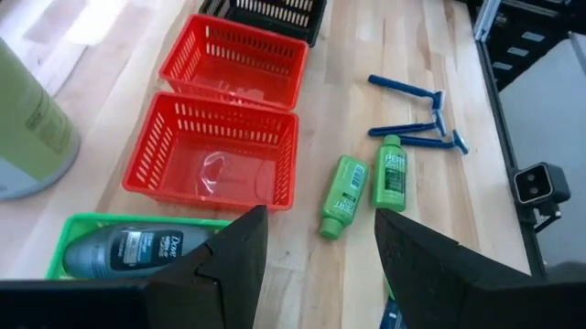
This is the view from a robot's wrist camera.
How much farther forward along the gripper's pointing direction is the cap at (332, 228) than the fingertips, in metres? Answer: 0.172m from the fingertips.
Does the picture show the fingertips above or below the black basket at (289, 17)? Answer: In the picture, the fingertips are below the black basket at (289, 17).
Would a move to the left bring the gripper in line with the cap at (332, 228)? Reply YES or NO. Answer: NO
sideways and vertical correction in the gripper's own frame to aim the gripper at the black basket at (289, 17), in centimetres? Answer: Aligning the claw with the black basket at (289, 17) in gripper coordinates takes 2.1cm to the left and 11.8cm up.
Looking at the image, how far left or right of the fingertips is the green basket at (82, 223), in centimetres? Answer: Best guess: 18.4cm to the left.
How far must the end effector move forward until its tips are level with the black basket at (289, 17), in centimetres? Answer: I'd say 41.6cm.
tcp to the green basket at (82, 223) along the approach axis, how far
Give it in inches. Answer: Around 4.4in to go.
